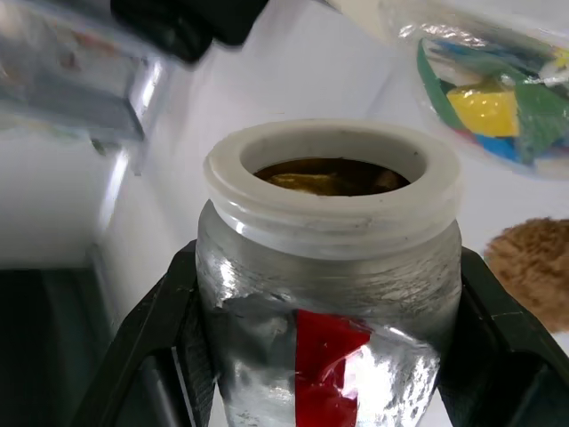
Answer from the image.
Input: Estimate depth: pixel 377,130. Answer in metres.
Output: Maybe 0.068 m.
Input: Estimate depth: pixel 398,413. Answer in metres.
Output: Maybe 0.067 m.
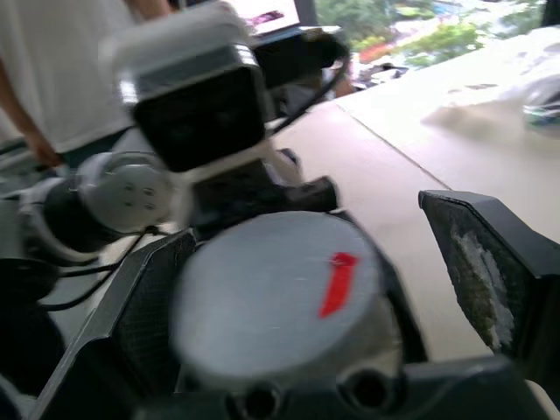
Input: Estimate depth: pixel 52,253. Answer in metres.
Output: Maybe 0.236 m.
Input: Estimate depth: pixel 161,331. Answer in metres.
Output: Maybe 0.074 m.
